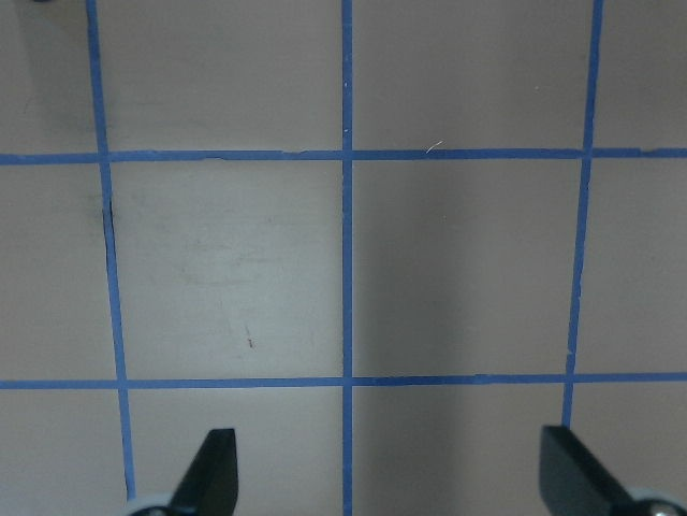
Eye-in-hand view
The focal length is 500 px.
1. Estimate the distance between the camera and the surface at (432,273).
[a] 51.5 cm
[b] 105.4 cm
a
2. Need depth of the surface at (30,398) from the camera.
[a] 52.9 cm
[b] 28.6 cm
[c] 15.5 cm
a
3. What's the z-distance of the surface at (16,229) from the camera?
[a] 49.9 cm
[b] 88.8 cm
a
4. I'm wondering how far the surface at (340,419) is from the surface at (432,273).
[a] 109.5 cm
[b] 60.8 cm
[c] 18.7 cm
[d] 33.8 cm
c
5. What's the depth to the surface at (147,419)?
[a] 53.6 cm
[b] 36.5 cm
a
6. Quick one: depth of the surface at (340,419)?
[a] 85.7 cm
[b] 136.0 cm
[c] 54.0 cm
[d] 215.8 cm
c
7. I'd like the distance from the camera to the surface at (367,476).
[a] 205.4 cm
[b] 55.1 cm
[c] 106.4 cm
b
